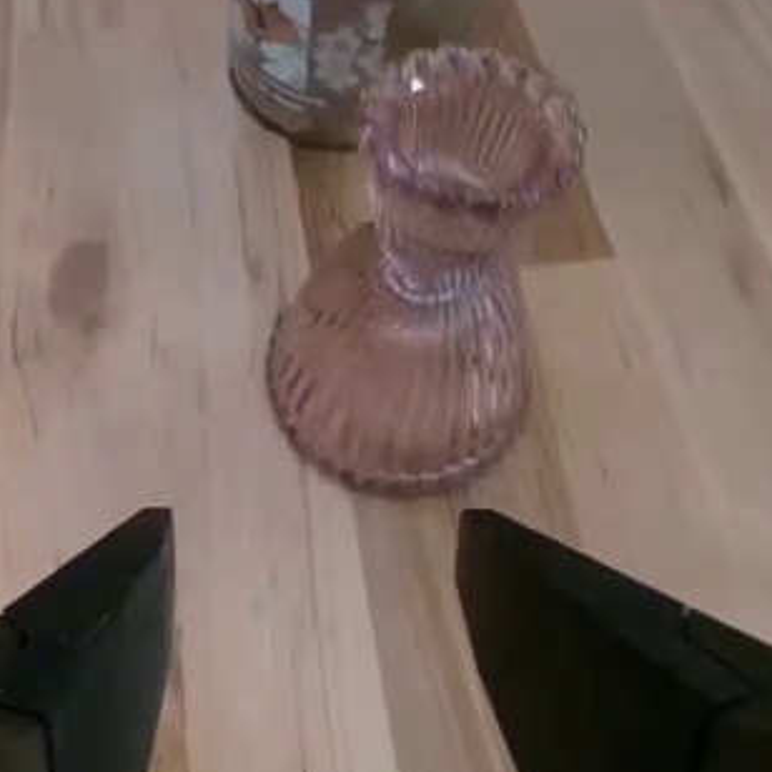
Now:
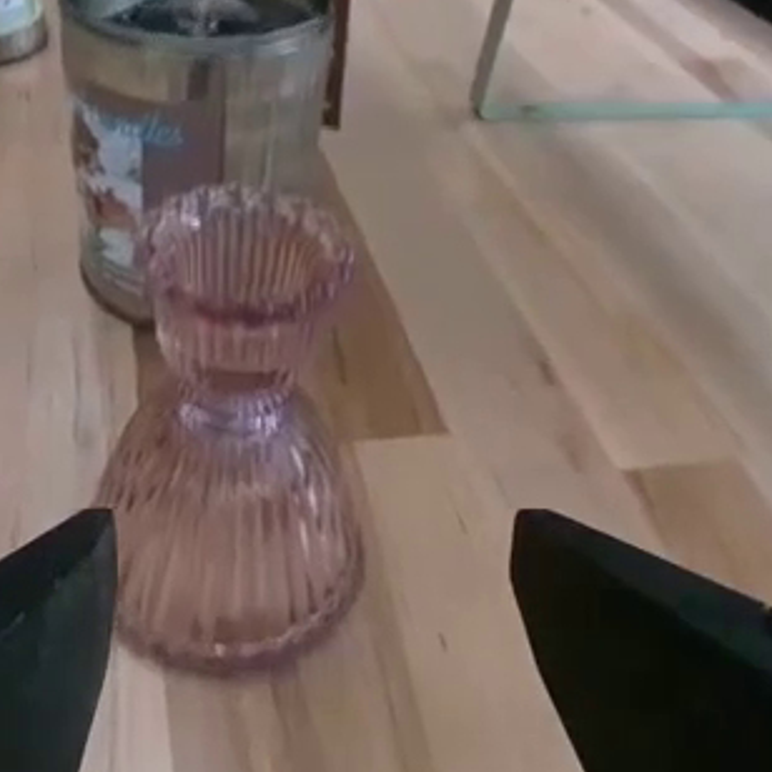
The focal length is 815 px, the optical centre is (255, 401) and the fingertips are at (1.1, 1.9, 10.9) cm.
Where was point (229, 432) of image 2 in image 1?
[424, 295]
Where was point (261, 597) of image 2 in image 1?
[440, 434]
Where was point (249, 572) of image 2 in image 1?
[428, 413]
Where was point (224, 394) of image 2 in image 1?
[425, 263]
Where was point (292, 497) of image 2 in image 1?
[469, 350]
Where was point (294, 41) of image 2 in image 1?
out of view
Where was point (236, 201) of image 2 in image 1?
[457, 67]
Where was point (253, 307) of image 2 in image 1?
[471, 191]
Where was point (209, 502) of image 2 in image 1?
[392, 354]
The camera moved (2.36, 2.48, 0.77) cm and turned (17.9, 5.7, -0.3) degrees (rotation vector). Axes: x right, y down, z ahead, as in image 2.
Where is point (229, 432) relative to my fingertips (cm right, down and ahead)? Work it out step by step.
In image 1: (424, 295)
Lens distortion: small
Corrected for the turn = (424, 295) rotated by (-17.9, -5.7, 0.3) degrees = (341, 552)
Disparity in y = 552 - 432 = 120 px
Pixels from centre = 552 - 401 = 151 px
Depth = (focal length × move down - pixels from centre × move ahead) / disparity = (815 × 2.48 - 151 × 0.77) / 120 = (2021.2 - 116.27) / 120 = 1904.93 / 120 = 15.9 cm
Right of the camera = (x - centre x) × depth / focal length = (229 - 255) × 15.9 / 815 = -0.5 cm
Down from the camera = (y - centre y) × depth / focal length = (432 - 401) × 15.9 / 815 = 0.6 cm
Offset = (right, down, depth) - fingertips = (-0.5, 0.6, 15.9) - (1.1, 1.9, 10.9) = (-1.6, -1.3, 5.0) cm
Between the fingers? no
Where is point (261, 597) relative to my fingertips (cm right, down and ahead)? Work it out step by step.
In image 1: (440, 434)
Lens distortion: small
Corrected for the turn = (440, 434) rotated by (-17.9, -5.7, 0.3) degrees = (364, 699)
Disparity in x = 364 - 261 = 103 px
Pixels from centre = 364 - 255 = 109 px
Depth = (focal length × move right - pixels from centre × move ahead) / disparity = (815 × 2.36 - 109 × 0.77) / 103 = (1923.4 - 83.93) / 103 = 1839.47 / 103 = 17.9 cm
Right of the camera = (x - centre x) × depth / focal length = (261 - 255) × 17.9 / 815 = 0.1 cm
Down from the camera = (y - centre y) × depth / focal length = (597 - 401) × 17.9 / 815 = 4.3 cm
Offset = (right, down, depth) - fingertips = (0.1, 4.3, 17.9) - (1.1, 1.9, 10.9) = (-1.0, 2.4, 7.0) cm
Between the fingers? no
